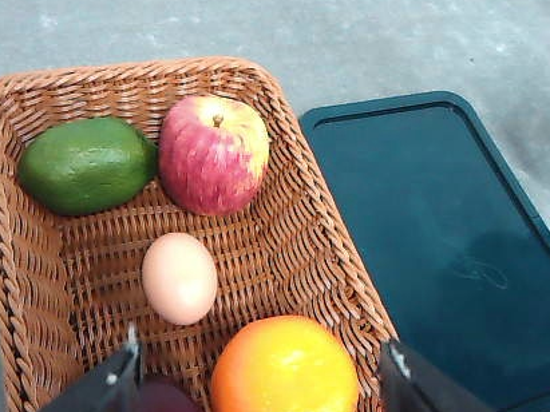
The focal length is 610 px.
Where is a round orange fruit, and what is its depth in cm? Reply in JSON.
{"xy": [284, 379], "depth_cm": 30.1}
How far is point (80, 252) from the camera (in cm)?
38.2
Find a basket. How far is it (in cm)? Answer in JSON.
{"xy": [67, 292], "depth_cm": 36.5}
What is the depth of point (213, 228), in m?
0.41
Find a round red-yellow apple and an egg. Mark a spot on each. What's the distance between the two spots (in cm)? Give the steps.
Round red-yellow apple: at (213, 147), depth ≈ 35.9 cm
Egg: at (179, 274), depth ≈ 34.4 cm
Difference in the image plane ≈ 7.6 cm
Depth difference = 35.9 - 34.4 = 1.5 cm
Distance = √(difference in the image plane² + depth difference²) = √(7.6² + 1.5²) = 7.7 cm
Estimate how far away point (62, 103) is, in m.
0.40
